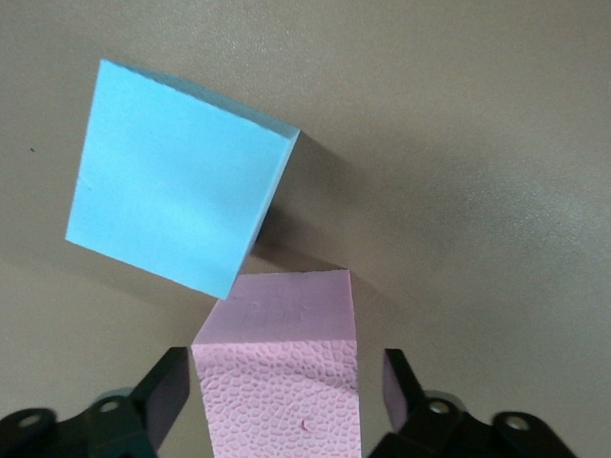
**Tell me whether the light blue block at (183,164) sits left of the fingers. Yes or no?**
Yes.

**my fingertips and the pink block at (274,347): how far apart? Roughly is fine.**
Roughly 4 cm.

